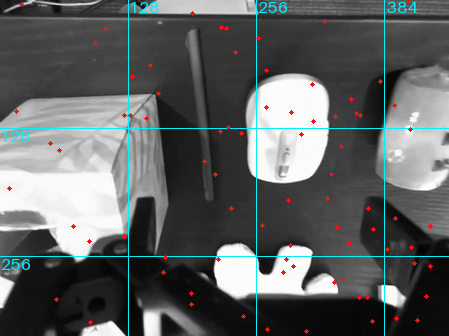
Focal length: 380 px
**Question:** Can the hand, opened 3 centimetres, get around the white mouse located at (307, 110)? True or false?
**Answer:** False

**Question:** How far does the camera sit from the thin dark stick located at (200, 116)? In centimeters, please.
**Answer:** 31.3 centimetres

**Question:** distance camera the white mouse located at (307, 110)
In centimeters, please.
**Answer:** 27.3 centimetres

